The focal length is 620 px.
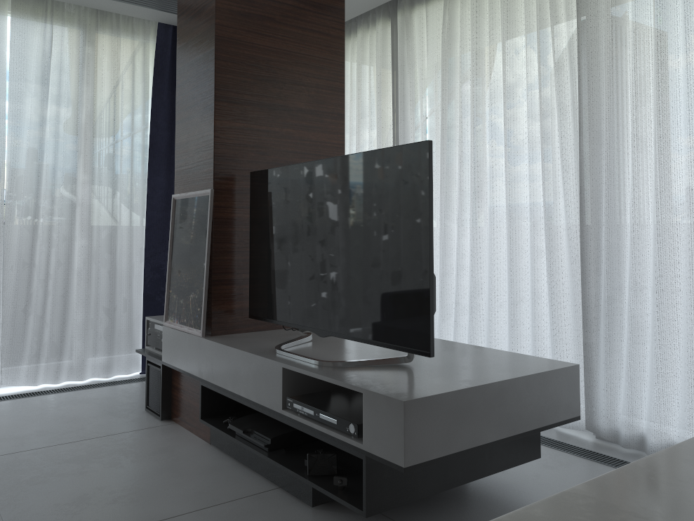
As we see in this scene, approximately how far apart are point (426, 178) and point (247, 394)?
1.20 metres

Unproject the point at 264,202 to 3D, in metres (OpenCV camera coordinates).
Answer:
(-0.39, -0.27, 2.88)

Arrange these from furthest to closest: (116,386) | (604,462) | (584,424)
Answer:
(116,386), (584,424), (604,462)

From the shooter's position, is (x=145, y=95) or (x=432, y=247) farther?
(x=145, y=95)

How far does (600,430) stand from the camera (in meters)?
3.02

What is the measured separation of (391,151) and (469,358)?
34.6 inches

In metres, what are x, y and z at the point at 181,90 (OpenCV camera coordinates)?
(-0.90, -0.92, 3.29)

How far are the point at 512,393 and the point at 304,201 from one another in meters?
1.11

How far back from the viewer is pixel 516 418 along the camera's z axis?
2129 mm

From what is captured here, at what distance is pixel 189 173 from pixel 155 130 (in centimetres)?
147

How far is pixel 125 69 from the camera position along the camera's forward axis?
4.37m

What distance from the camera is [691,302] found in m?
2.64

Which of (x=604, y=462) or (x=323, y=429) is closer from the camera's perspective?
(x=323, y=429)

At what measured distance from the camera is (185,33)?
127 inches

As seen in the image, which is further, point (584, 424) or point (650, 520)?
point (584, 424)

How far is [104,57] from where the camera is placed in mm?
4282

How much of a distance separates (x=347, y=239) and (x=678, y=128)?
1.56 meters

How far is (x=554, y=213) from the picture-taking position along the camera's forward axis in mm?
3186

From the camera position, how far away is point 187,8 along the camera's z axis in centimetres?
322

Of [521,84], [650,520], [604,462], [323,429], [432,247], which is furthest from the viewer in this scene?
[521,84]

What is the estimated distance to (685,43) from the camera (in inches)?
102

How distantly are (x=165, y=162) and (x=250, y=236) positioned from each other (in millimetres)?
1878

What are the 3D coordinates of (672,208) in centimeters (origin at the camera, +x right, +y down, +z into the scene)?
(142, -23, 269)
